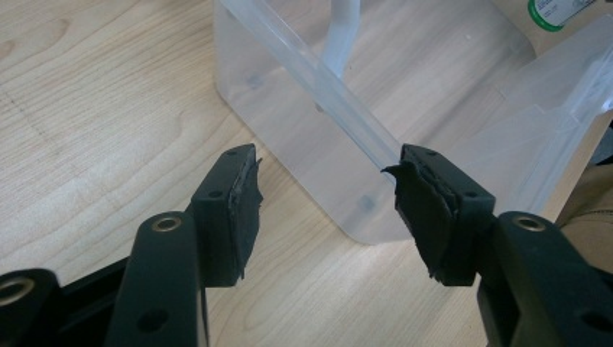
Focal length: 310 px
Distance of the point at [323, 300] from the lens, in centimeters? approximately 19.7 cm
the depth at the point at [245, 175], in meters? approximately 0.092 m
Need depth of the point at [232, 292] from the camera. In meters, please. approximately 0.184 m
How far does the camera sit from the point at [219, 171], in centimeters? approximately 9.1 cm
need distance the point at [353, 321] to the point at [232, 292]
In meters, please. approximately 0.078 m
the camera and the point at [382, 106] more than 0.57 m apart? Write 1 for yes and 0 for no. 0
